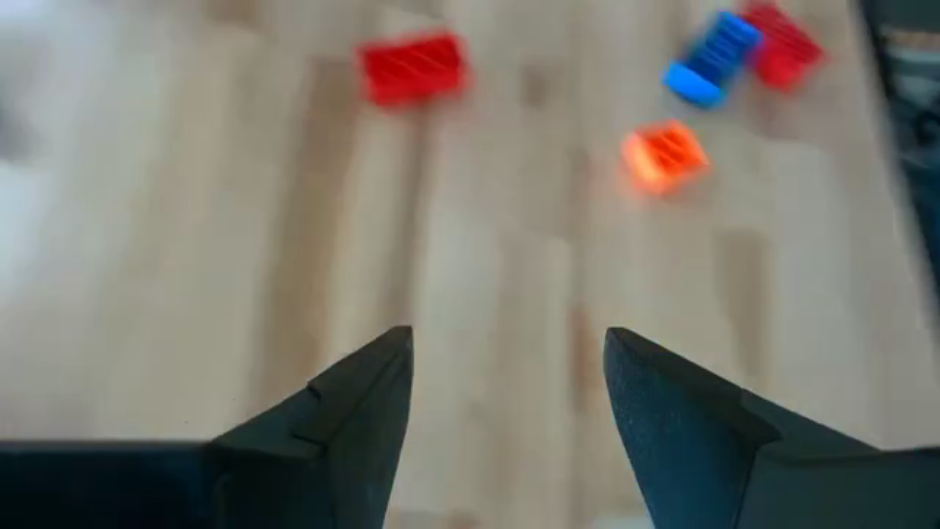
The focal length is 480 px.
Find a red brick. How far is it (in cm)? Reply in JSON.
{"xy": [414, 66], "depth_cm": 29.7}
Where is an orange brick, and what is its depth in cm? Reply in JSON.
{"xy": [664, 155], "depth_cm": 28.9}
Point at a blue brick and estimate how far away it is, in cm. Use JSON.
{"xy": [711, 62], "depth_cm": 31.4}
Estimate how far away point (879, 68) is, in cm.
35.1
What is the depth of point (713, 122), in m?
0.33
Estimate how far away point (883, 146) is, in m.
0.33
